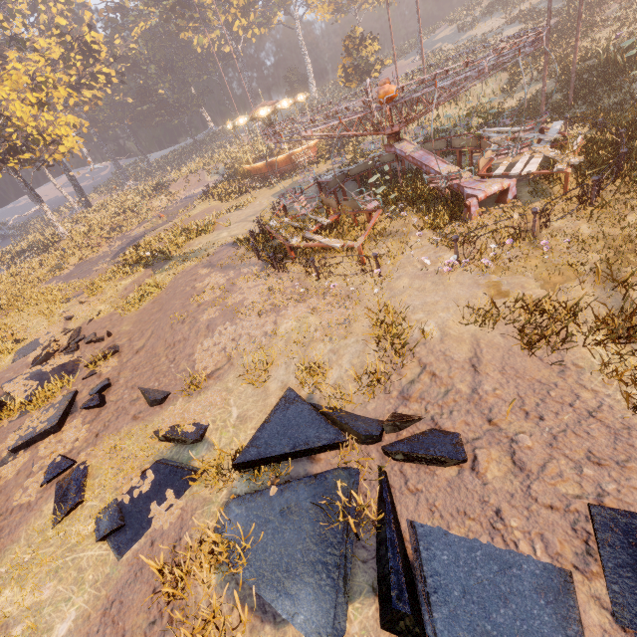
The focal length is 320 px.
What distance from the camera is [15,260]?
3588cm

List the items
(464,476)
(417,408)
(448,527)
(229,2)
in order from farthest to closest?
(229,2) > (417,408) > (464,476) > (448,527)

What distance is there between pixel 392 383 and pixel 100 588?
5.63 m

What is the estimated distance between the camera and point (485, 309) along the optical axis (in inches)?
263

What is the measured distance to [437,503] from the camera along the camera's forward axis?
14.2 ft

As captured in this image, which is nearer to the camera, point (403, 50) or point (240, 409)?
point (240, 409)

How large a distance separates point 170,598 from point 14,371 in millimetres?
12839

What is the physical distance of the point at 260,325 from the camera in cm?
877

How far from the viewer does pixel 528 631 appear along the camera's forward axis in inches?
123

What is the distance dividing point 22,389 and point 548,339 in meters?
14.6

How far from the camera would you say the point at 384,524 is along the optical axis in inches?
165

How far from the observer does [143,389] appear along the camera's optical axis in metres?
8.58

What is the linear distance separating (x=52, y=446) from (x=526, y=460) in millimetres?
10129

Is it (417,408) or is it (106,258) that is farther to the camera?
(106,258)

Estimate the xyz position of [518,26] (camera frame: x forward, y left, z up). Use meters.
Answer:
(34.78, -21.79, 31.90)

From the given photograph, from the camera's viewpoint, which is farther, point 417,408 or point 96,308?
point 96,308

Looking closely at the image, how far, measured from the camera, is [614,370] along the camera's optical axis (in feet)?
15.9

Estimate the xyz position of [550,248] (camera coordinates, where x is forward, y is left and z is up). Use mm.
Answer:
(7434, -5424, 1638)

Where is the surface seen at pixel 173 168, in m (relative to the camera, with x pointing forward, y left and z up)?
(62.28, 28.32, 29.29)

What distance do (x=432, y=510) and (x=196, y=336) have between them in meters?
7.86

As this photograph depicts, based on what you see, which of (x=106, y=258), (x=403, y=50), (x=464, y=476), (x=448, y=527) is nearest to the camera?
(x=448, y=527)

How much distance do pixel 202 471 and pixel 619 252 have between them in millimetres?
9429

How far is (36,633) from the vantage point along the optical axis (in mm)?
4582
